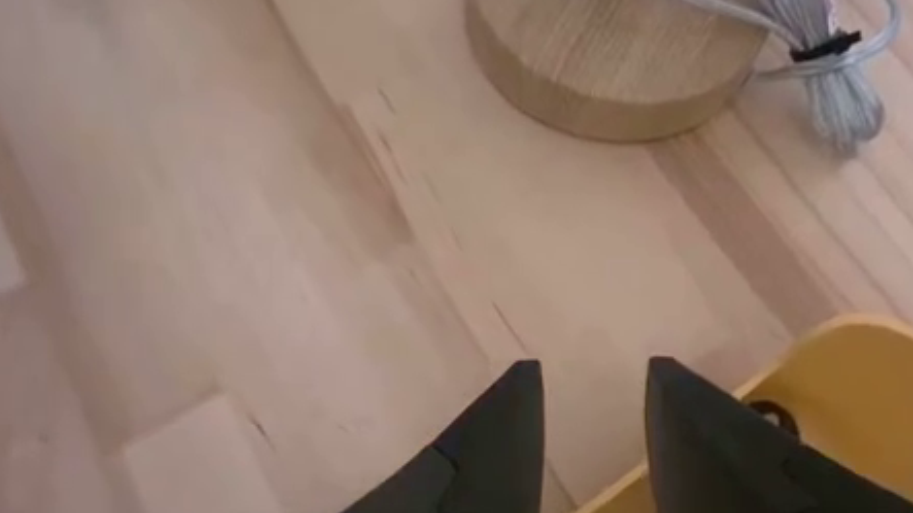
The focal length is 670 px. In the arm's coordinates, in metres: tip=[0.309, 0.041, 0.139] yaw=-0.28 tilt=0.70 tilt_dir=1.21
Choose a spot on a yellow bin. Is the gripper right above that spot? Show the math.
Yellow bin: at (872, 454)
Where the gripper would land: (539, 455)
Error right in the picture ≈ 0.121 m
Error up in the picture ≈ -0.001 m
Picture right, in the arm's axes = (cos(yaw), sin(yaw)) = (cos(-0.28), sin(-0.28)) = (0.961, -0.276)
Picture up, in the arm's axes = (-sin(yaw), cos(yaw)) = (0.276, 0.961)
Move = error right × picture right + error up × picture up = 0.121 × (0.961, -0.276) + (-0.001) × (0.276, 0.961) = (0.116, -0.034) m
New position = tip + move = (0.309, 0.041) + (0.116, -0.034) = (0.425, 0.007) m
Distance to move = √(0.116² + (-0.034)²) = 0.121 m
Lined up (within 0.02 m)? 0.121 ≥ 0.02, so no
